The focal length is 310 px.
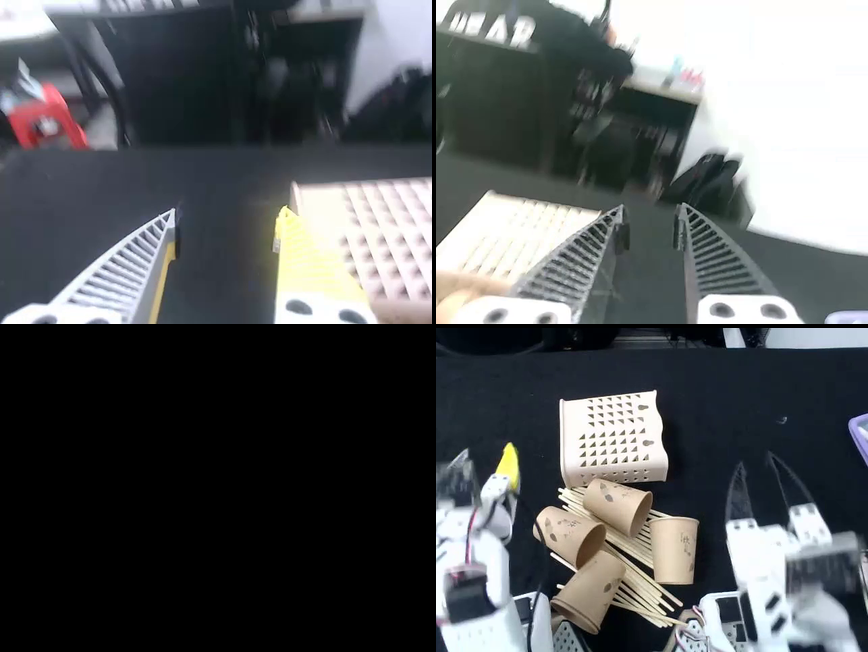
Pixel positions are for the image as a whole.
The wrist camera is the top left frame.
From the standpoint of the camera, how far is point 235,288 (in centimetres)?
32.8

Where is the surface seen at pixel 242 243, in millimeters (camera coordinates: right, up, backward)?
(42, -104, -373)

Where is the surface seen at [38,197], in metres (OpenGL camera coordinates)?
(-0.274, -0.064, -0.498)

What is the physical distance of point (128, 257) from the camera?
0.305 ft

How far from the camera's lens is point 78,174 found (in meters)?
0.53

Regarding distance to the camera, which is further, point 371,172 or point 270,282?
point 371,172

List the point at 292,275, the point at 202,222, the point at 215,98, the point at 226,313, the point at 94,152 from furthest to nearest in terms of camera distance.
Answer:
1. the point at 215,98
2. the point at 94,152
3. the point at 202,222
4. the point at 226,313
5. the point at 292,275

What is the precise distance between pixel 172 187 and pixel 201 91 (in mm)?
371

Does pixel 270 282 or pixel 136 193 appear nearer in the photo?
pixel 270 282

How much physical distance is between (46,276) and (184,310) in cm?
18.5

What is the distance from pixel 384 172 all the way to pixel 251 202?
194mm

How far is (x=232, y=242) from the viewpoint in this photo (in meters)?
0.38

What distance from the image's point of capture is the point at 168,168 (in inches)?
20.15

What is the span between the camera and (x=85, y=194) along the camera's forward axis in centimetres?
48.9

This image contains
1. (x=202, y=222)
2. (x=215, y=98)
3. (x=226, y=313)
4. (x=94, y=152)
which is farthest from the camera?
(x=215, y=98)

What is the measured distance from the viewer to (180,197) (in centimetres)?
45.4

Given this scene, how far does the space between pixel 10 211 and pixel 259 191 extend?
0.39 metres

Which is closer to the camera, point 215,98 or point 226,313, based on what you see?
point 226,313

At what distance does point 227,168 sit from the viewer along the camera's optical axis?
49.2 centimetres

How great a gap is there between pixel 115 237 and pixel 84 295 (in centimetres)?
35.1

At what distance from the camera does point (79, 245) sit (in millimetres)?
408

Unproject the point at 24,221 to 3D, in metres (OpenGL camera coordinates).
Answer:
(-0.272, -0.095, -0.457)

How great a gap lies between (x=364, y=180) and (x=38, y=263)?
449 millimetres
